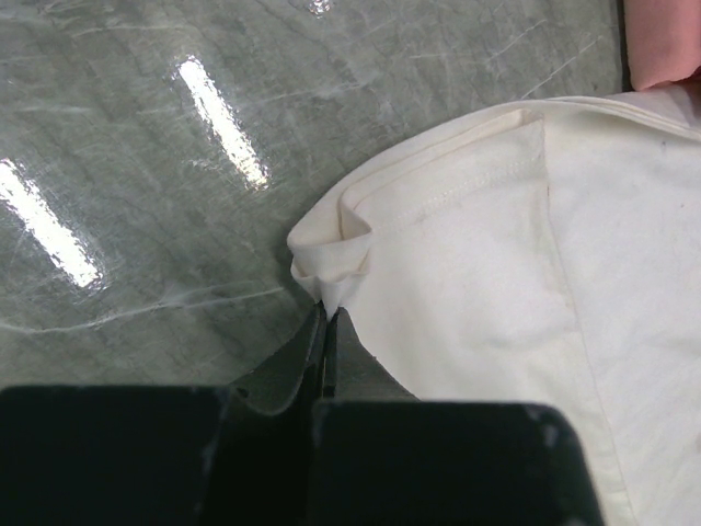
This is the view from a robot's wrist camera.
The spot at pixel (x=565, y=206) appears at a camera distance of 20.6 cm.
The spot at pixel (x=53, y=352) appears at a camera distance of 14.2 cm.
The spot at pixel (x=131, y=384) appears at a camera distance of 15.2 cm.
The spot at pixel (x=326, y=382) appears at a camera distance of 8.7 cm.
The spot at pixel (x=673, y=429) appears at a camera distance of 27.0 cm.
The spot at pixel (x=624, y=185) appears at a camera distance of 21.9 cm.
